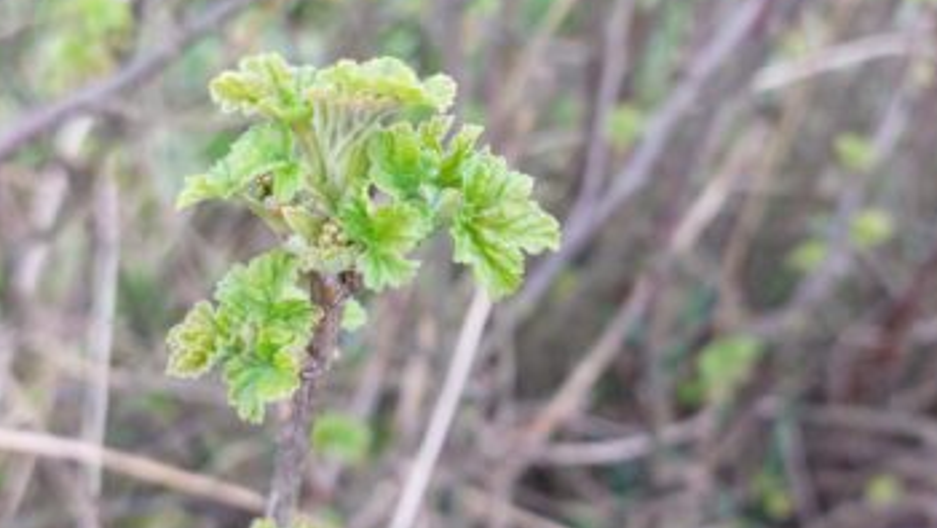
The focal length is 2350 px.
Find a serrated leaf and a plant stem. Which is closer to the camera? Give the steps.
Serrated leaf: pixel (499, 223), depth: about 32.9 cm
Plant stem: pixel (282, 515), depth: about 37.2 cm
Compare the depths: 32.9 < 37.2
Closer: serrated leaf
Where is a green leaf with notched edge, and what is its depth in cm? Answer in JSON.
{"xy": [250, 333], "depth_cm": 33.5}
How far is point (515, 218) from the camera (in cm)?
32.9
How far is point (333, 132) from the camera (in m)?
0.326
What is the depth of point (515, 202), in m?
0.329
